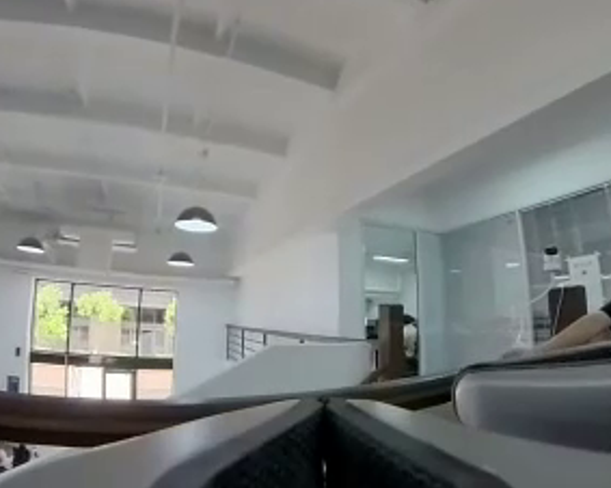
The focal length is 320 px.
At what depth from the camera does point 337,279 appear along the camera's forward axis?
3767 mm

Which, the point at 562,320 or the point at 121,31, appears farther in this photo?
the point at 121,31

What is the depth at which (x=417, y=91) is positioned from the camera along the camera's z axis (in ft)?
7.99

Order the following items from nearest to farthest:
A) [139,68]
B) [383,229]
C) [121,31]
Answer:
[121,31]
[139,68]
[383,229]

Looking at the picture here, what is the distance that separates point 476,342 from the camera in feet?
13.18

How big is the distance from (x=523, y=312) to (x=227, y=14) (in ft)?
15.41

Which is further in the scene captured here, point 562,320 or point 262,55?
point 262,55

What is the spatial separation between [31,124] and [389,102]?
5.09 metres

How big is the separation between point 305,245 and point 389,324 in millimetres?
2235

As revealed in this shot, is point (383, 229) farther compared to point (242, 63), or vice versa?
point (383, 229)

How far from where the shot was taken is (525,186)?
309.3cm

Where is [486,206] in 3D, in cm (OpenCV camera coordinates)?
(227.7, -48.0, 373.9)

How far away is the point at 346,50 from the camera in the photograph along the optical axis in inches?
128.83

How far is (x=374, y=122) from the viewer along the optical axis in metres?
2.99

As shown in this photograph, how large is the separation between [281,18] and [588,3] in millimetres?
2651

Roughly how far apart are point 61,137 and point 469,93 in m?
5.64

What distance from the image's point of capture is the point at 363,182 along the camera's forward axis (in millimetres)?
3101

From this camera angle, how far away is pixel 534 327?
10.747ft

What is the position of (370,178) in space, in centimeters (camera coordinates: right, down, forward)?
(60.9, -62.6, 300.0)

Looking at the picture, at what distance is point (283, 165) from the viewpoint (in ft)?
17.20

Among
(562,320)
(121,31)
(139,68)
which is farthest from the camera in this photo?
(139,68)

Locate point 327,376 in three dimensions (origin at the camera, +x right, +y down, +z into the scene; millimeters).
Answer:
(160, 1028, 2403)

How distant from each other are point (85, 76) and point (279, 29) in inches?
101.55
